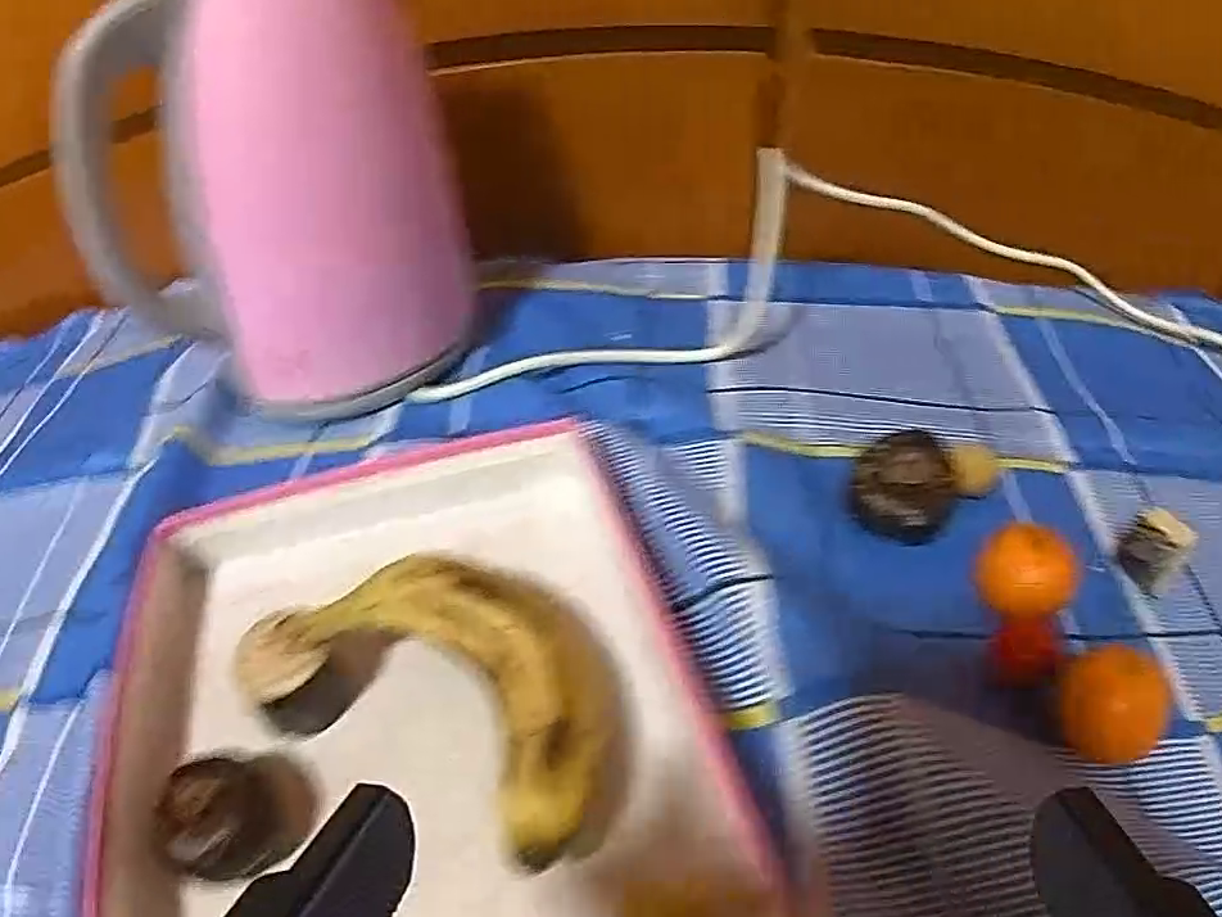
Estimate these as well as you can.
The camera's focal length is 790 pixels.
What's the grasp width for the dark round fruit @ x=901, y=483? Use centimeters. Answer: 4.4 cm
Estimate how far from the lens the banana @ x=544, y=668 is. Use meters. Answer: 0.222 m
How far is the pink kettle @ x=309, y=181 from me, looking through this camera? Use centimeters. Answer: 28.2 cm
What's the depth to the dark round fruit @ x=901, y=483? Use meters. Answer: 0.305 m
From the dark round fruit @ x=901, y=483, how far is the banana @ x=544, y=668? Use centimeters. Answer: 16.0 cm
